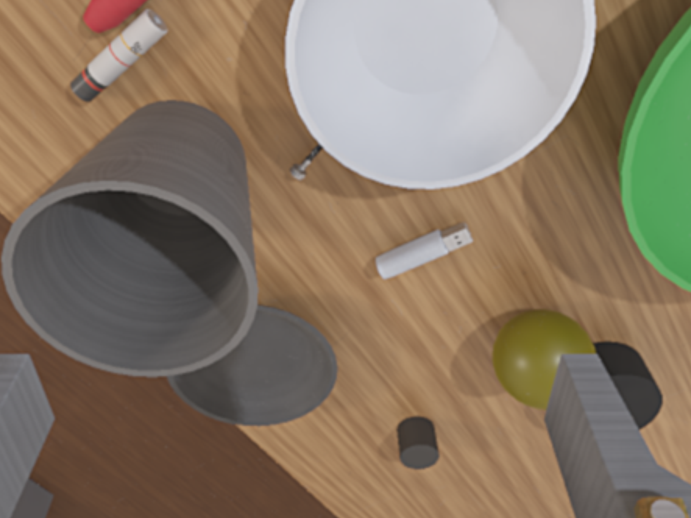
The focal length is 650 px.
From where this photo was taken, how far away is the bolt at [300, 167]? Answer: 273 millimeters
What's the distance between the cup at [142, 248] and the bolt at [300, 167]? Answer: 74 millimeters
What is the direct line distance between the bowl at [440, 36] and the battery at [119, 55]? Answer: 120 millimeters
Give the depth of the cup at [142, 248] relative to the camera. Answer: 267 millimeters
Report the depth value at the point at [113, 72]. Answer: 240 millimeters
